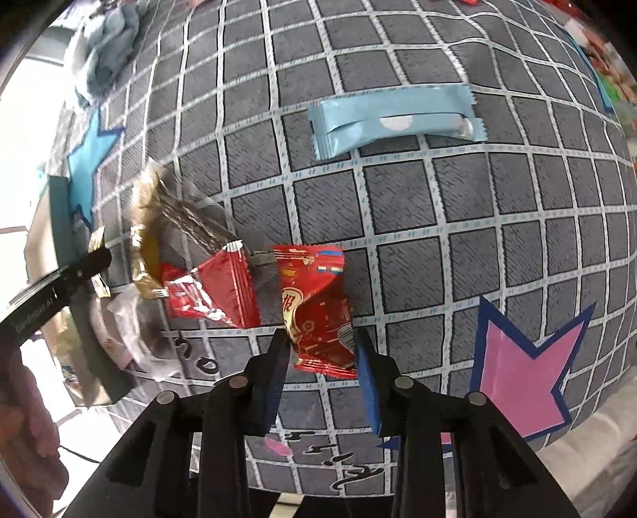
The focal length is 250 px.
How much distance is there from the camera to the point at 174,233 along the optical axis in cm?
15.6

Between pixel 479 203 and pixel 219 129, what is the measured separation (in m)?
0.170

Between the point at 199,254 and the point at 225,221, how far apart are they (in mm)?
30

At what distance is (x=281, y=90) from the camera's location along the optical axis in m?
0.124

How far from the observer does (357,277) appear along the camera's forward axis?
0.136 m

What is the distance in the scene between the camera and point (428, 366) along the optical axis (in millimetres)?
137

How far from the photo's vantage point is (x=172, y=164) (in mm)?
144

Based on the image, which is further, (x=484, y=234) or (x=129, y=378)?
(x=129, y=378)

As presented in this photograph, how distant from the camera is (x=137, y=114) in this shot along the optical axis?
0.141 meters

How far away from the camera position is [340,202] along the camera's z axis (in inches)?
5.15

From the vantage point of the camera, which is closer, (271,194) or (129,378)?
(271,194)

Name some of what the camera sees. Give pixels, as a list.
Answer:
- pink star (525, 366)
- red candy packet (318, 311)
- light blue wrapper (393, 119)

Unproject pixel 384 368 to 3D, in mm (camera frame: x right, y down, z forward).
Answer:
(23, 34, 78)

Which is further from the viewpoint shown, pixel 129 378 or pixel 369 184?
pixel 129 378

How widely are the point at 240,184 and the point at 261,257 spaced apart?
4.7cm

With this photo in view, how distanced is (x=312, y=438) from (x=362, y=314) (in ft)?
0.369

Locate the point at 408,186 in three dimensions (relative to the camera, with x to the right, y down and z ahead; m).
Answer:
(0.049, -0.046, 0.124)

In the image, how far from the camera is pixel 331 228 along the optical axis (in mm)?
134
